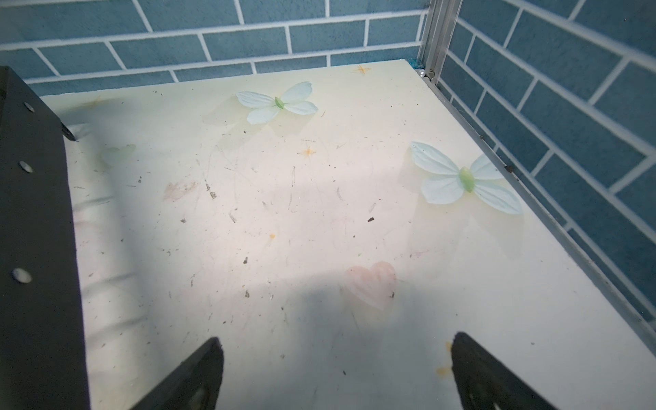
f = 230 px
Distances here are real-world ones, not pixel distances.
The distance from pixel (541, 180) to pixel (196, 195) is 14.3 inches.
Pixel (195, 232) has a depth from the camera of 7.5 inches.
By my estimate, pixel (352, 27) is 14.2 inches from the camera.
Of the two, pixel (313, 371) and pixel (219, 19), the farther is pixel (219, 19).
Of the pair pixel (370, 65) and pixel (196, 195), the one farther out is pixel (370, 65).
